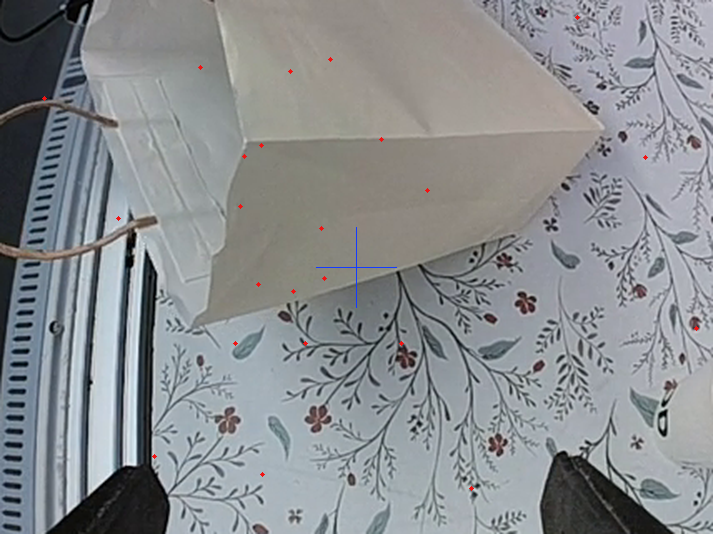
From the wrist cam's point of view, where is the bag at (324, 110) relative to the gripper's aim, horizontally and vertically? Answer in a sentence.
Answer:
Go 0.7 centimetres left and 3.1 centimetres up.
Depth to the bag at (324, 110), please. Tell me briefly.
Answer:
Close to 20.7 centimetres.
